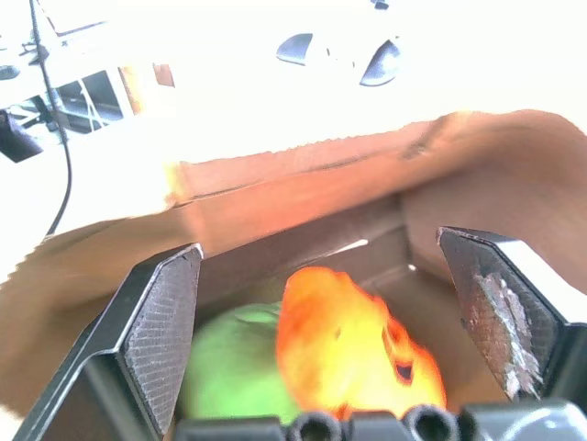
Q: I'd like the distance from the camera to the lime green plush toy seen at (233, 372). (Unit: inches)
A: 6.8 in
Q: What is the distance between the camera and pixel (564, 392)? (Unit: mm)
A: 65 mm
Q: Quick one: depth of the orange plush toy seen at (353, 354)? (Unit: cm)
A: 14.4 cm
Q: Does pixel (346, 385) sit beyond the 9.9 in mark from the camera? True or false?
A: False
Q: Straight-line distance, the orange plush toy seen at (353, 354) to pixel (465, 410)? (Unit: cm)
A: 9.0 cm
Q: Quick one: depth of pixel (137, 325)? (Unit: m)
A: 0.066 m
